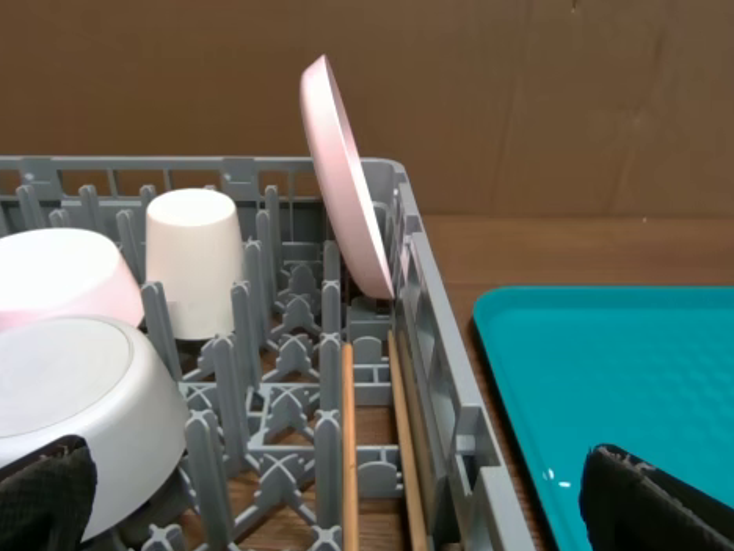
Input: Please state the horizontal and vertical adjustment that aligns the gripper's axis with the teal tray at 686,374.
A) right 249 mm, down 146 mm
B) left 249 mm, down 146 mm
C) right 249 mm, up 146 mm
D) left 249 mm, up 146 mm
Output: A) right 249 mm, down 146 mm
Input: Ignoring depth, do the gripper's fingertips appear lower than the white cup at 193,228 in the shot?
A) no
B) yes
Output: B) yes
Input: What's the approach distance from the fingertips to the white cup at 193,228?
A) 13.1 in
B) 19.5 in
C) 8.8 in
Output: C) 8.8 in
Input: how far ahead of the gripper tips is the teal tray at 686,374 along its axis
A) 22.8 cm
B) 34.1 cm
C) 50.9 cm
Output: A) 22.8 cm
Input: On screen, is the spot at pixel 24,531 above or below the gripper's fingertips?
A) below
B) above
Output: A) below
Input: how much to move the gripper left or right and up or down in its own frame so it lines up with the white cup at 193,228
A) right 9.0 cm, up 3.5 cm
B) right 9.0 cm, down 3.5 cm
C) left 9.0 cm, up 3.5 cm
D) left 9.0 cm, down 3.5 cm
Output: D) left 9.0 cm, down 3.5 cm
